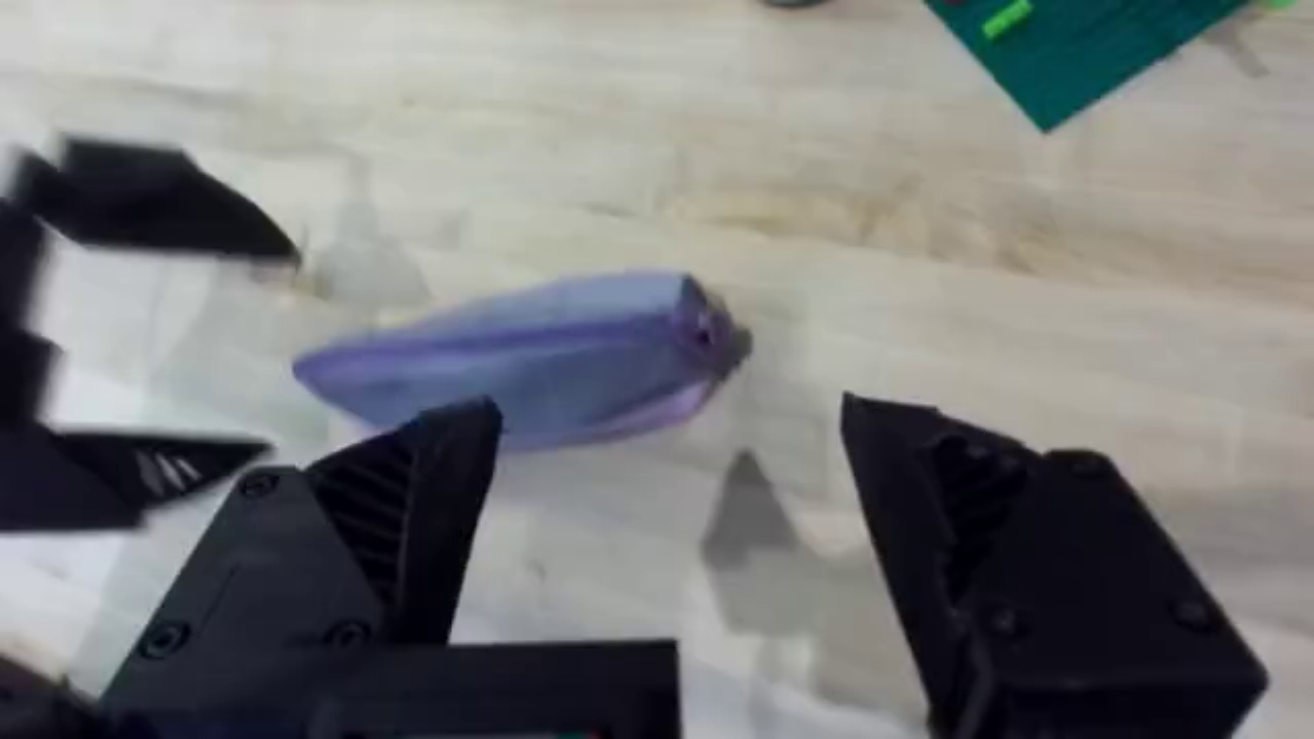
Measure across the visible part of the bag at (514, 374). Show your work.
Real span ≈ 20.5 cm
Edge pixels: (348, 412), (733, 326)
Span in pixels = sqrt((733 - 348)^2 + (412 - 326)^2) = 394 px
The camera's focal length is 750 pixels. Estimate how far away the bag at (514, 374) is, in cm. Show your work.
Depth = focal length * real span / span in pixels = 750 * 20.5 / 394 = 39.0 cm
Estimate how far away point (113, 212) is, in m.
0.338
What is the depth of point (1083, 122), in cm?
37.8
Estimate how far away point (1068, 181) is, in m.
0.374
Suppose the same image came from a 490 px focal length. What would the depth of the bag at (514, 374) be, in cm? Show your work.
Depth = focal length * real span / span in pixels = 490 * 20.5 / 394 = 25.5 cm
